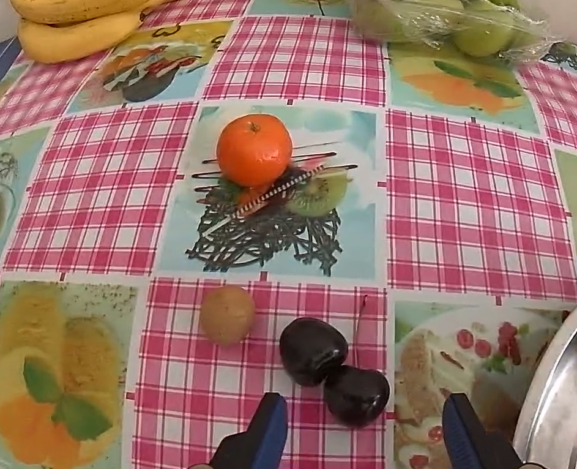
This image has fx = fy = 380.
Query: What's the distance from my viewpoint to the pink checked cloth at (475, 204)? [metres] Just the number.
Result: 0.202
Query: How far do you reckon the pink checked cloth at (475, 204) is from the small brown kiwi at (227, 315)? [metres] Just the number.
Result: 0.151
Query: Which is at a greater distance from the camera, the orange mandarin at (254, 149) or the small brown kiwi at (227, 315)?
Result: orange mandarin
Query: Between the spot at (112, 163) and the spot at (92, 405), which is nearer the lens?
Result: spot at (92, 405)
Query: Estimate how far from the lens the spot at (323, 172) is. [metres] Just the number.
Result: 0.215
